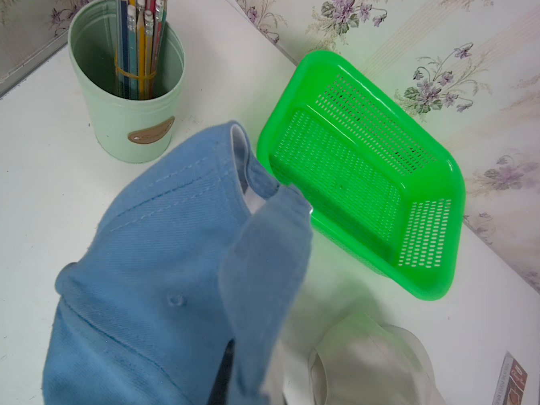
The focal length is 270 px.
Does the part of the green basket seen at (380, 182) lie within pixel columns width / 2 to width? Yes.
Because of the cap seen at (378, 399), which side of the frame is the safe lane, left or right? Left.
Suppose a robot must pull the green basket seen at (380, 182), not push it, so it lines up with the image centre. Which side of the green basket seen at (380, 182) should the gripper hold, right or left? Left.
